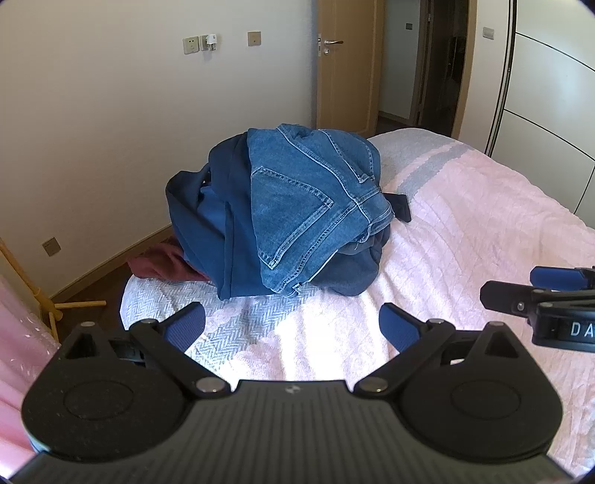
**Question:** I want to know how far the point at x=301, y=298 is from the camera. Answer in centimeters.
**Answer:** approximately 53.8 cm

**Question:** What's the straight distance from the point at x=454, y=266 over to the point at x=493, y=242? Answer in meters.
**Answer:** approximately 0.192 m

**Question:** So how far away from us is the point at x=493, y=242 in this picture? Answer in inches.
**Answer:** approximately 25.4 in

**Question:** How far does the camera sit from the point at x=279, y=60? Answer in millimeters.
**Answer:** approximately 1305 mm

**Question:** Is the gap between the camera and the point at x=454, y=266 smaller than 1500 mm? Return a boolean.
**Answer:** true

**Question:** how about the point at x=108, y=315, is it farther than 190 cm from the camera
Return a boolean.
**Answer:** false

